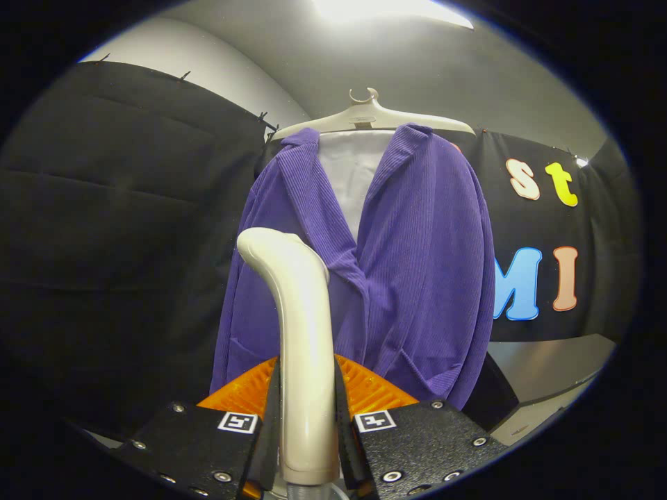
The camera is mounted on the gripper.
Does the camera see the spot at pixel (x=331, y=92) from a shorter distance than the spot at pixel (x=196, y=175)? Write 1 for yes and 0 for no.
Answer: 0
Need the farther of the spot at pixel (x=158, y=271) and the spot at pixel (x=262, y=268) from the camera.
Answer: the spot at pixel (x=158, y=271)
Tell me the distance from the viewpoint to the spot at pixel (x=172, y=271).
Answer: ~65.9 centimeters
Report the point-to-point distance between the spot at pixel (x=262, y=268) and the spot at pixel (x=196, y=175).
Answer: ~86.5 centimeters
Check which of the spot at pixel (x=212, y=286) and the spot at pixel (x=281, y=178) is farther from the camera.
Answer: the spot at pixel (x=212, y=286)
